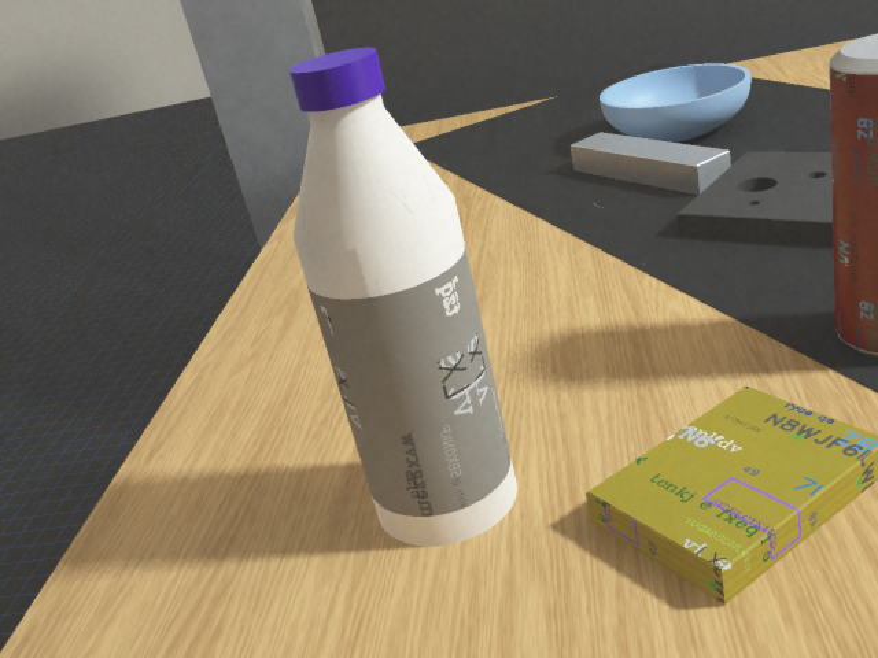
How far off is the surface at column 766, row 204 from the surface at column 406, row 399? Approx. 31.9 centimetres
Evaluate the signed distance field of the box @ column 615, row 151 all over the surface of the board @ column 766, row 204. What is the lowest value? Approx. 0.5 centimetres
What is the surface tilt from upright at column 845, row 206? Approx. 0°
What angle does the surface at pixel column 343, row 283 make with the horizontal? Approx. 90°
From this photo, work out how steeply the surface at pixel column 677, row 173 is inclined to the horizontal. Approx. 90°
